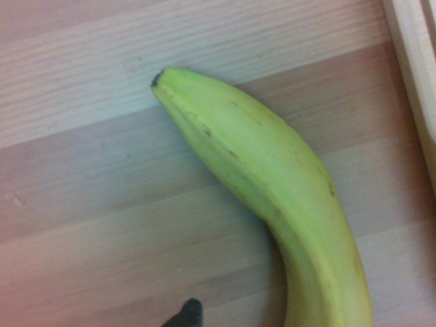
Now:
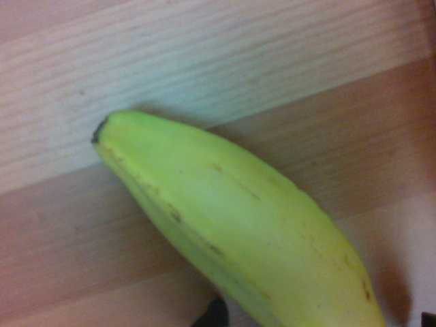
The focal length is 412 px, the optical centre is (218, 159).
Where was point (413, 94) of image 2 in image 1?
[369, 69]
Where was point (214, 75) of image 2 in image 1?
[232, 50]
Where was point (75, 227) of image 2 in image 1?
[128, 156]
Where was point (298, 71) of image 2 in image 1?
[290, 49]
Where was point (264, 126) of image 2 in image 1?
[265, 87]
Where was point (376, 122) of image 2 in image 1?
[343, 88]
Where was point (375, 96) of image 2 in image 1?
[343, 69]
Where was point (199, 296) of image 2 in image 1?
[213, 213]
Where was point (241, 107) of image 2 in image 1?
[250, 73]
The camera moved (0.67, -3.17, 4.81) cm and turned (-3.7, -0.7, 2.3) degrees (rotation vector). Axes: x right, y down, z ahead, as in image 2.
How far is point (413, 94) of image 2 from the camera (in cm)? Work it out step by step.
Match in image 1: (369, 69)
Lens distortion: small
Corrected for the turn = (369, 69) rotated by (3.7, 0.7, -2.3) degrees = (373, 34)
Parallax in y = 34 - 94 = -60 px
Pixels from centre = 34 - 159 = -125 px
Depth = (focal length * move down - pixels from centre * move ahead) / parallax = (412 * (-3.17) - (-125) * 4.81) / (-60) = (-1306.04 - (-601.25)) / (-60) = -704.79 / (-60) = 11.7 cm
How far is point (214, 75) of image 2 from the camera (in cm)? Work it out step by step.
Match in image 1: (232, 50)
Lens distortion: small
Corrected for the turn = (232, 50) rotated by (3.7, 0.7, -2.3) degrees = (232, 20)
Parallax in y = 20 - 75 = -55 px
Pixels from centre = 20 - 159 = -139 px
Depth = (focal length * move down - pixels from centre * move ahead) / parallax = (412 * (-3.17) - (-139) * 4.81) / (-55) = (-1306.04 - (-668.59)) / (-55) = -637.45 / (-55) = 11.6 cm
